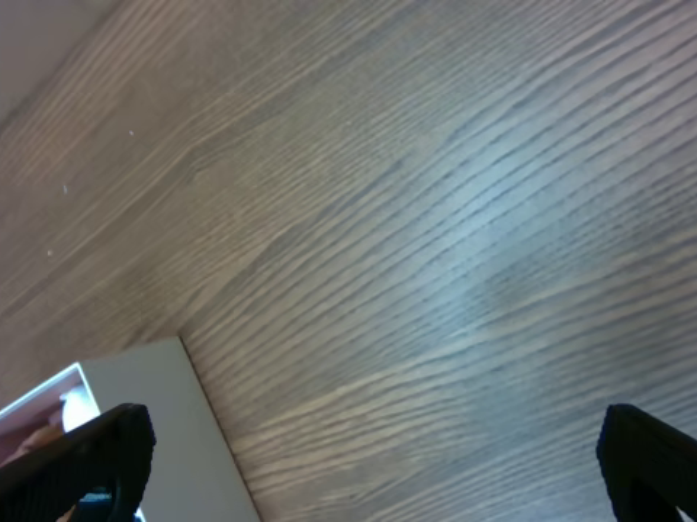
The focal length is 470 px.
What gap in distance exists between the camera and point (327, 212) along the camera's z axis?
0.338 m

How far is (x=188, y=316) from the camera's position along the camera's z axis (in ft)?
1.288

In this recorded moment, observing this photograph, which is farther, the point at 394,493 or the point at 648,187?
the point at 394,493

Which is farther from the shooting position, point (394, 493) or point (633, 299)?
point (394, 493)

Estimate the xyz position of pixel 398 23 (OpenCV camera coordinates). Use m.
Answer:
(0.034, -0.159, 0.312)

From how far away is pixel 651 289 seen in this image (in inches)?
10.18

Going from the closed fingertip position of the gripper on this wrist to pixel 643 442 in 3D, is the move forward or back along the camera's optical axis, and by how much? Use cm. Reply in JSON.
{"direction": "back", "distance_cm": 2.0}

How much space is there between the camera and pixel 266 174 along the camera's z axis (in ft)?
1.171

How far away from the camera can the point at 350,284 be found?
1.092ft

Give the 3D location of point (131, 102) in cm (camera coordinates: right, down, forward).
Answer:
(-18.5, -13.6, 40.8)

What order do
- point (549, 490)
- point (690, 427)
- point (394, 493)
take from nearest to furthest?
point (690, 427)
point (549, 490)
point (394, 493)

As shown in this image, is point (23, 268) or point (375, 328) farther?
point (23, 268)

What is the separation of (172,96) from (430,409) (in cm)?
31.7

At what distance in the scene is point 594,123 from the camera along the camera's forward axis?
0.875 feet

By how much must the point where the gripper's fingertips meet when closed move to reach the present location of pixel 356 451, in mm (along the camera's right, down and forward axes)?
(2, 102, 242)

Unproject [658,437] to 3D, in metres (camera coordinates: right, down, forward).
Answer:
(0.049, 0.028, 0.072)

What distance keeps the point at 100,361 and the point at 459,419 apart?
0.245 m

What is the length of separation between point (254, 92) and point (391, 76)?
0.108 meters

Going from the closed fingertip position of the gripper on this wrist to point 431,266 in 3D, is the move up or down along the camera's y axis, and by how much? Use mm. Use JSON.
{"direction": "up", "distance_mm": 31}

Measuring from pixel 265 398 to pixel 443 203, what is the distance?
7.88 inches

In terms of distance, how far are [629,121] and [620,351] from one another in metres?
0.133

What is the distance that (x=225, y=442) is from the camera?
38.2 cm

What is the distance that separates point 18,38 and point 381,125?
1.057 feet

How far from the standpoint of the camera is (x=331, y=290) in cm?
33.9

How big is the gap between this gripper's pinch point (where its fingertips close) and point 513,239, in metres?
0.222

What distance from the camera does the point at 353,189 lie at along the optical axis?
32.9cm

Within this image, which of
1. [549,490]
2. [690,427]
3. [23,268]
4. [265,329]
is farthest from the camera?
[23,268]
